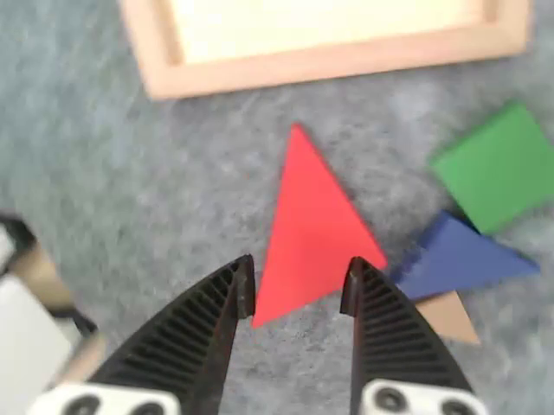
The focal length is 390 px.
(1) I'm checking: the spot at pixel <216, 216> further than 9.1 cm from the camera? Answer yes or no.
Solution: Yes
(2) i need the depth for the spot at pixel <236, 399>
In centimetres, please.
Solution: 21.1 cm
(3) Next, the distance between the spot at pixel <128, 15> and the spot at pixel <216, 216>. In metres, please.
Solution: 0.078 m
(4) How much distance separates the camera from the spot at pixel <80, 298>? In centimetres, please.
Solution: 17.4 cm
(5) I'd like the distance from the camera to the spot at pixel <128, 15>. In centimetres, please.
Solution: 12.1 cm
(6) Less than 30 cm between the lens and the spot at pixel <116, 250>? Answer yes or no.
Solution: Yes
